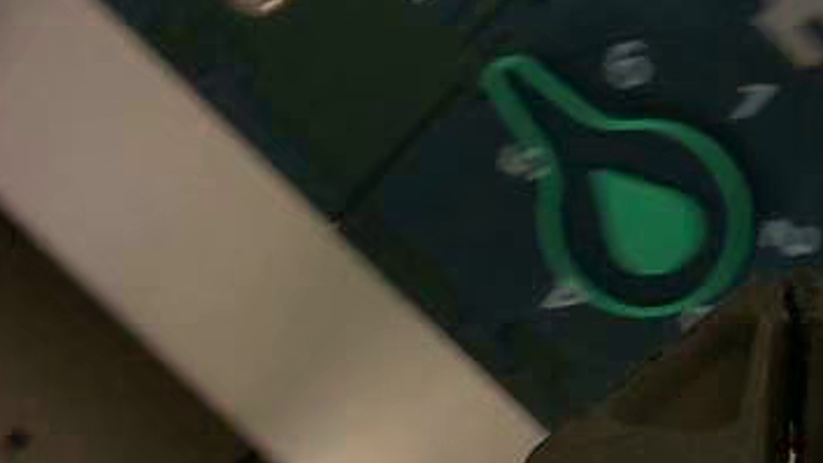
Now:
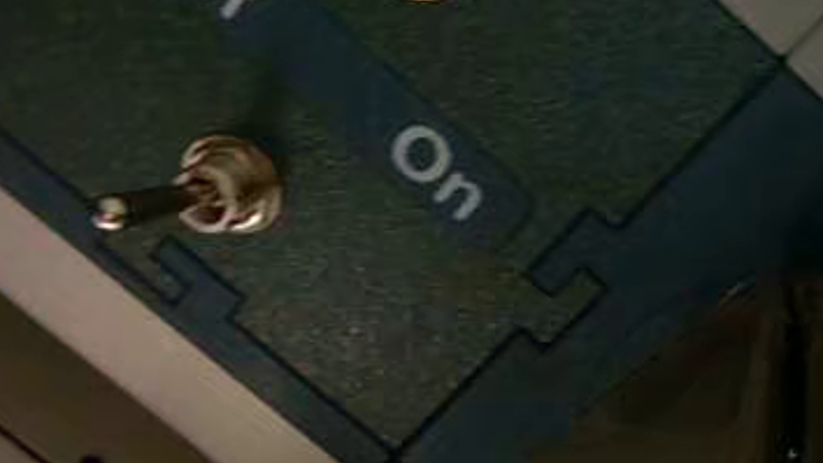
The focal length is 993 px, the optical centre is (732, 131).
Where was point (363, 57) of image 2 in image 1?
out of view
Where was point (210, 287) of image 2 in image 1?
[233, 60]
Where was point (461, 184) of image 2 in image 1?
out of view
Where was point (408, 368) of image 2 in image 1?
[376, 121]
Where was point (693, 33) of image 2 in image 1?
out of view
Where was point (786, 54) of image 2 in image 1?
out of view
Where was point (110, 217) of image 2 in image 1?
out of view
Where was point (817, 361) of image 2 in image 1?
on the gripper
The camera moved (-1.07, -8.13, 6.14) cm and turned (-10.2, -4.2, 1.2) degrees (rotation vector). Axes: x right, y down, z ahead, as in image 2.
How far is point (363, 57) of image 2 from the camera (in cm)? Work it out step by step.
Match in image 1: out of view, so can't triangulate
Depth by eye ≈ 14.8 cm
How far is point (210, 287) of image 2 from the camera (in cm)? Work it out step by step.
Match in image 1: (233, 60)
Lens distortion: small
Without the rotation = (233, 60) rotated by (10.2, 4.2, -1.2) degrees = (306, -107)
Disparity in y = -107 − 287 = -394 px
Pixels from centre = -107 − 131 = -238 px
Depth = (focal length × move down − pixels from centre × move ahead) / disparity = (993 × (-8.13) − (-238) × 6.14) / (-394) = (-8073.09 − (-1461.32)) / (-394) = -6611.77 / (-394) = 16.8 cm
